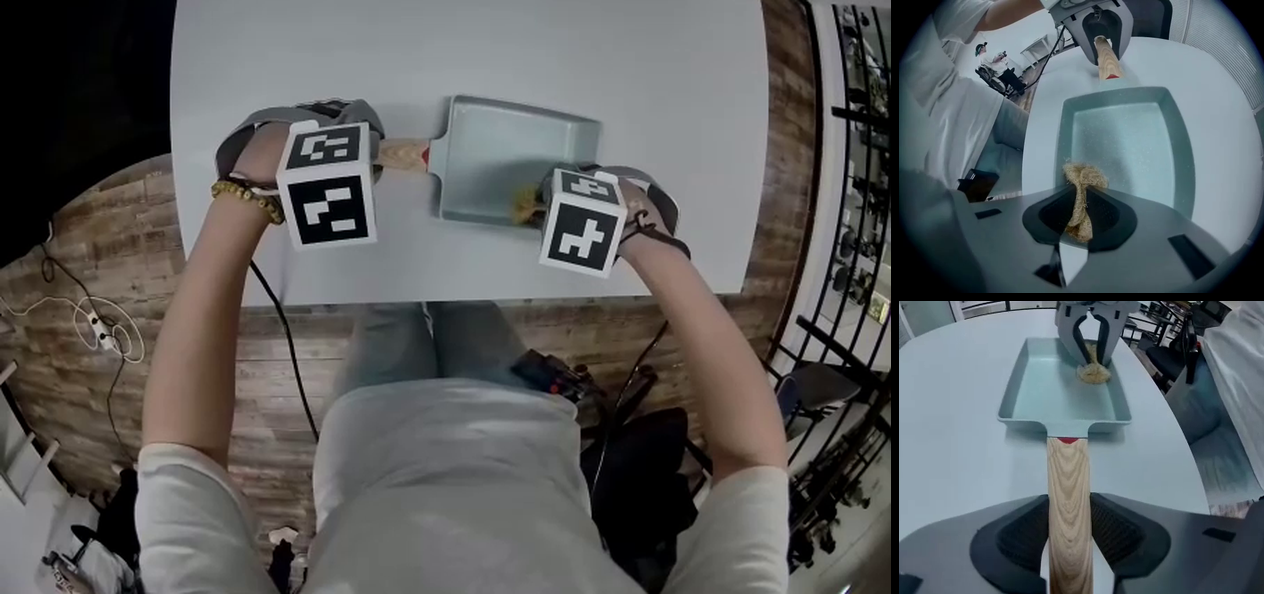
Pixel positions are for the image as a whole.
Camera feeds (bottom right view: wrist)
If I drew a straight line from the spot at 1106,310 to the pale blue-green rectangular pan seen at 1060,392, how long would it be? -> 13.7 centimetres.
I'm wondering how far the spot at 1046,320 is from the spot at 1060,380. -> 30.7 centimetres.
Verify: the spot at 1046,320 has smaller depth from the camera than the pale blue-green rectangular pan seen at 1060,392. -> No.
Please report the distance between the lens and the spot at 993,391. -> 17.9 centimetres.
Given the spot at 1015,409 and the spot at 1104,508, return the one farther from the camera. -> The spot at 1015,409.
How far does the spot at 1060,380 lie from the point of view of this shot? -> 21.0 centimetres.
ok so the spot at 1115,542 and the spot at 1106,310, which one is further away from the camera in this shot -> The spot at 1106,310.
